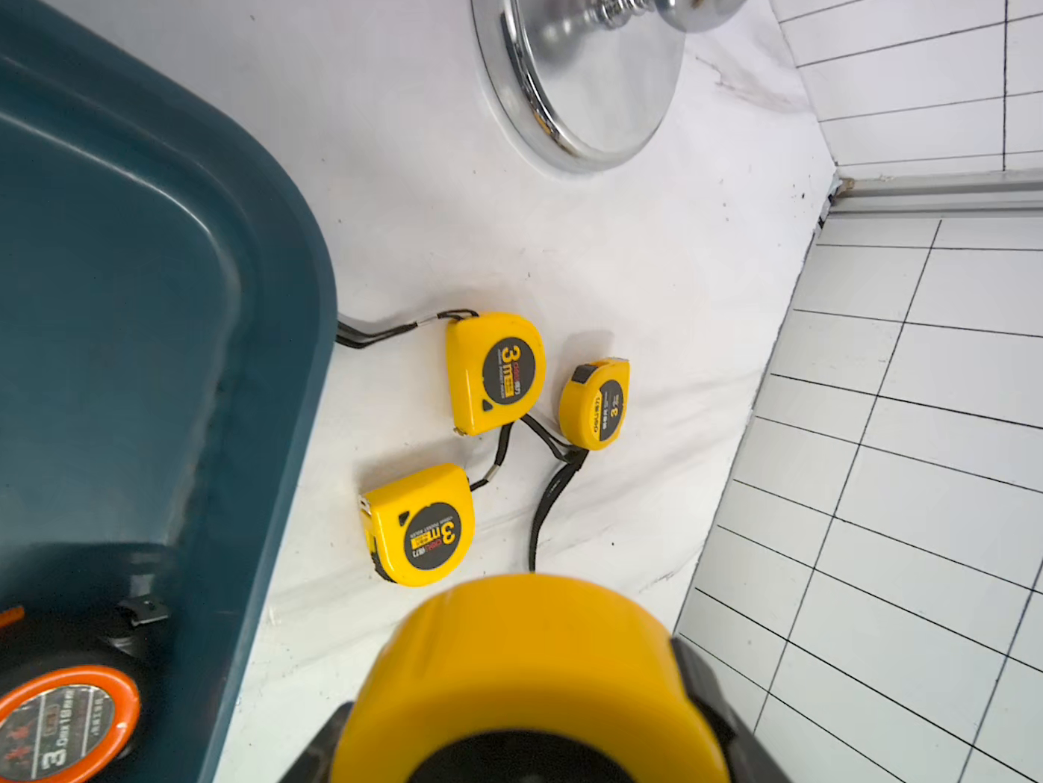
- the table-lying yellow tape at x=497, y=374 width, estimated: 2 inches
- distance the yellow tape measure at x=531, y=731 to the orange-ringed tape at x=44, y=731: 7 inches
- the orange-ringed tape at x=44, y=731 vs the yellow tape measure at x=531, y=731 farther: the orange-ringed tape
